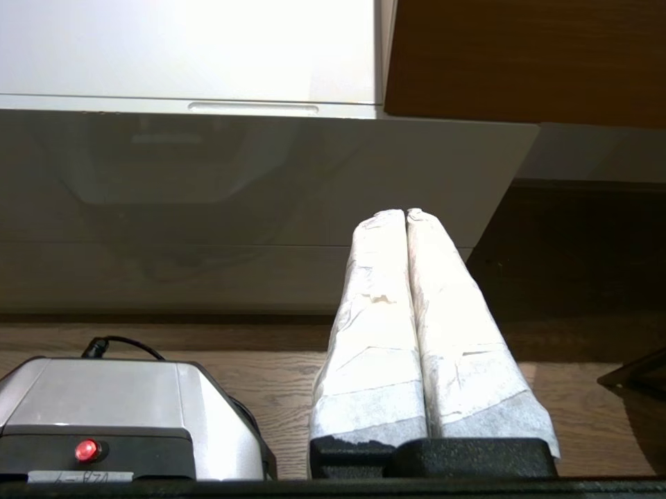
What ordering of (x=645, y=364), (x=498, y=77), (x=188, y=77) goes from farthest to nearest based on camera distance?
(x=645, y=364) → (x=188, y=77) → (x=498, y=77)

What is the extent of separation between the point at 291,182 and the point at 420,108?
0.175 m

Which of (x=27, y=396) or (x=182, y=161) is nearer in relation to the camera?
(x=182, y=161)

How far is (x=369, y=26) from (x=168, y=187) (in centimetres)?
29.2

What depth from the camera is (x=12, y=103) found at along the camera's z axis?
0.434 meters

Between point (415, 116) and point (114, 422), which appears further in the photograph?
point (114, 422)

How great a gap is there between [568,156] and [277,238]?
752 mm

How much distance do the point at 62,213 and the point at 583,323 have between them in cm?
96.2

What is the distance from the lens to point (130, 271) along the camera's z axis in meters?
0.734

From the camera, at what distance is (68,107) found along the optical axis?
43.3 cm

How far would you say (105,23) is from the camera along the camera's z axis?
49.0cm

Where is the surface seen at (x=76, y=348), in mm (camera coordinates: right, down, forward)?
(-513, 200, 932)

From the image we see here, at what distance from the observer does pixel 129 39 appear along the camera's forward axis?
0.477 meters

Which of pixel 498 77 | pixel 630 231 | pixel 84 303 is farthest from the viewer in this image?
pixel 630 231

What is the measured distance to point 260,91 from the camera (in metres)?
0.443

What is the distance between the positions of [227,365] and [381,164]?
0.594 metres

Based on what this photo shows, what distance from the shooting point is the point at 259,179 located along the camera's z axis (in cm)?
51.4

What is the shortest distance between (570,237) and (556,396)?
387 millimetres

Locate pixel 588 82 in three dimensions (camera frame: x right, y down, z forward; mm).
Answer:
(227, -149, 379)

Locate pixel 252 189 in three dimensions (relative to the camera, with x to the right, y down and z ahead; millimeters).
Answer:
(-93, -70, 533)

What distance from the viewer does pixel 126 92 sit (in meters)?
0.441

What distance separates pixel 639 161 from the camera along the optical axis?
3.288 feet
